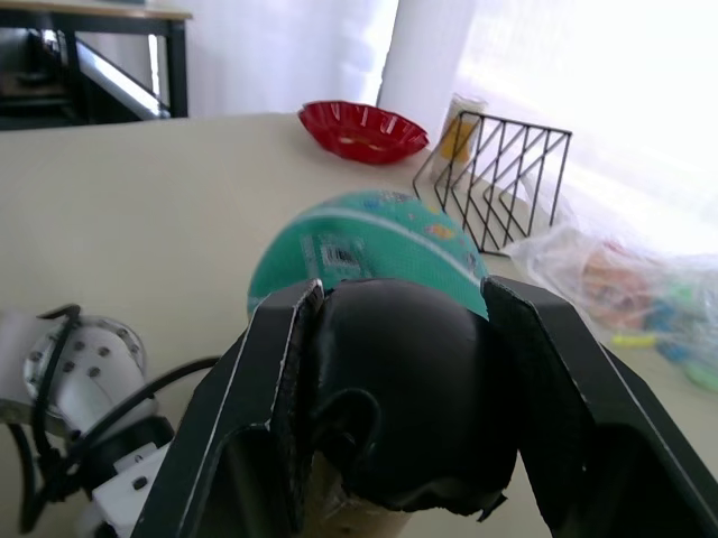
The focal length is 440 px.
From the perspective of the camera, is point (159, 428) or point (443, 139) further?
point (443, 139)

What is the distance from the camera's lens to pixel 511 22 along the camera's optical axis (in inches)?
31.43

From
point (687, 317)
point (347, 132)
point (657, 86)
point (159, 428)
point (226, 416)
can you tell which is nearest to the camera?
point (226, 416)

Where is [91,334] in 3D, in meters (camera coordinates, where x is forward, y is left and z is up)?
(0.243, 0.150, -0.038)

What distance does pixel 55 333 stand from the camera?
235mm

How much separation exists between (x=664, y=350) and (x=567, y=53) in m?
0.528

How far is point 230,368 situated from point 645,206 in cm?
81.6

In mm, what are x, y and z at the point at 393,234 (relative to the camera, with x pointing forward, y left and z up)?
(253, -18, 18)

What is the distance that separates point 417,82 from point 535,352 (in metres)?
1.011

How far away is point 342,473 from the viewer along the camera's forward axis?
65 millimetres

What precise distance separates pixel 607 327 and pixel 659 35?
0.471 metres

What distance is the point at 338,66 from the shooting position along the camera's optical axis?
1151 millimetres

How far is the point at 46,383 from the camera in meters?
0.218

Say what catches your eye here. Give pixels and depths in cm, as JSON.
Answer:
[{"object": "black T-handle", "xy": [405, 392], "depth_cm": 6.5}]

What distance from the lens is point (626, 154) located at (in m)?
0.715

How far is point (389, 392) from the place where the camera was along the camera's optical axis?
0.065 meters

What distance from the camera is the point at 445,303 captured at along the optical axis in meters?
0.081

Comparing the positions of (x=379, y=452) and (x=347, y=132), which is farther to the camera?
(x=347, y=132)
